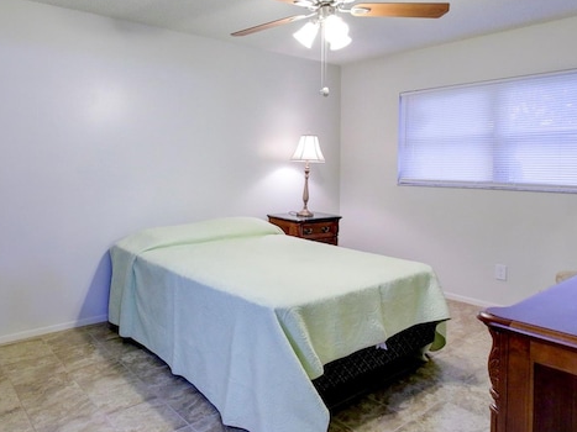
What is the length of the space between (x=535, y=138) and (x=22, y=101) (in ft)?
12.0

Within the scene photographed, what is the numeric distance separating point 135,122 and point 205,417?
7.23ft

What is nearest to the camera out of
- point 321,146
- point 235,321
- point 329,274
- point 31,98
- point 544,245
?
point 235,321

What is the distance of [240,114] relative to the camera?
3.92 meters

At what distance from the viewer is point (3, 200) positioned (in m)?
2.74

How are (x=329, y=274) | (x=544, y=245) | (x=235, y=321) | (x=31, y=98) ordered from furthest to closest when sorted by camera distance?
(x=544, y=245) > (x=31, y=98) > (x=329, y=274) > (x=235, y=321)

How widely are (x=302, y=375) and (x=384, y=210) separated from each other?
2.98 meters

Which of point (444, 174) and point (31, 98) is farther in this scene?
point (444, 174)

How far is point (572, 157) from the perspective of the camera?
327 cm

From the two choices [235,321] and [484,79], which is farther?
[484,79]

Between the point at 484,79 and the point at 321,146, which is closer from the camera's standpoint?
the point at 484,79

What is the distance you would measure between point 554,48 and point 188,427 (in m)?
3.48

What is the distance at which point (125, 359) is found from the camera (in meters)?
2.64

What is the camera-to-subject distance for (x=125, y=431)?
192 centimetres

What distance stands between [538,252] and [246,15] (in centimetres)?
279

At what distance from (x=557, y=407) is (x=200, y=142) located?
10.7ft

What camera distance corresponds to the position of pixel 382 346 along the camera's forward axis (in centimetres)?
233

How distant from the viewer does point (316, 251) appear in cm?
297

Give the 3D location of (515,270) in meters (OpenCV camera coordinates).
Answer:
(1.79, 0.43, 3.58)

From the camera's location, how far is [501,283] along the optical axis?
12.1 ft

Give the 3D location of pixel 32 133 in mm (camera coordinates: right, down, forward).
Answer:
(-1693, -544, 2825)

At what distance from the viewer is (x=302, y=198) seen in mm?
4517

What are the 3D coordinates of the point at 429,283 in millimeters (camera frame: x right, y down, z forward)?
(782, 375, 2503)
